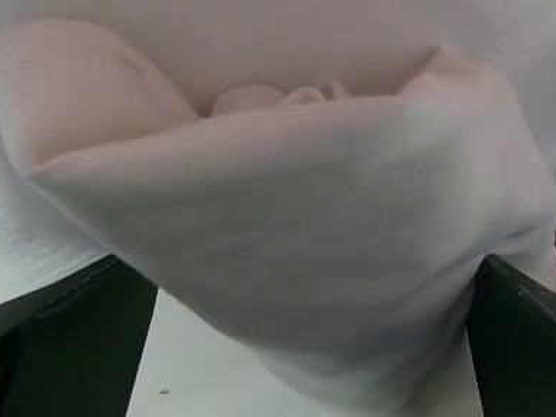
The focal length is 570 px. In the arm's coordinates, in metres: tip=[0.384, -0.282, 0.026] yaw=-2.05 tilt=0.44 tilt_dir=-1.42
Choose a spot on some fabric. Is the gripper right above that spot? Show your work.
Fabric: pixel (325, 222)
Where the gripper would land: (308, 256)
Offset right in the picture ≈ -0.003 m
Offset up in the picture ≈ 0.027 m
Picture right, in the arm's axes = (cos(yaw), sin(yaw)) = (cos(-2.05), sin(-2.05)) = (-0.461, -0.887)
Picture up, in the arm's axes = (-sin(yaw), cos(yaw)) = (0.887, -0.461)
Move = offset right * picture right + offset up * picture up = -0.003 * (-0.461, -0.887) + 0.027 * (0.887, -0.461) = (0.025, -0.010) m
New position = tip + move = (0.384, -0.282) + (0.025, -0.010) = (0.409, -0.292) m
Distance to move = sqrt(0.025^2 + (-0.010)^2) = 0.027 m
Lined up (within 0.02 m)? 0.027 >= 0.02, so no
